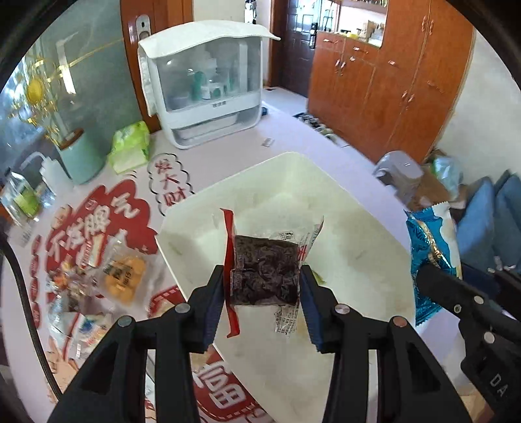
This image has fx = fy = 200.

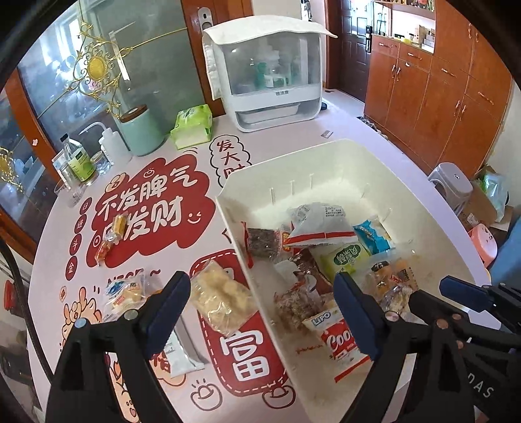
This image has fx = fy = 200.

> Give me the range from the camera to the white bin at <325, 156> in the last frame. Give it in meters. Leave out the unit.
0.303
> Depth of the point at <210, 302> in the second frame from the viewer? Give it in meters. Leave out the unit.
0.224
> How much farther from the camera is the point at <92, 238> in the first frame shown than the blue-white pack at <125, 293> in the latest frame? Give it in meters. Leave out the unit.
0.052
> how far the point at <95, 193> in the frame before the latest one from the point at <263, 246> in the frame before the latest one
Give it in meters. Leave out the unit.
0.491
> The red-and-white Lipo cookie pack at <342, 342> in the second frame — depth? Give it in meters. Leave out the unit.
0.159
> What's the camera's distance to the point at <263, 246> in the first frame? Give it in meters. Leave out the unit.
0.108
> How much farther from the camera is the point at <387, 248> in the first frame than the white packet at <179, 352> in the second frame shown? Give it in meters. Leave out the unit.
0.036
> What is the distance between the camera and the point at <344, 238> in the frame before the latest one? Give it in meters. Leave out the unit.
0.302
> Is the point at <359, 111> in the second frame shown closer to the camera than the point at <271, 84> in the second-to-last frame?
yes
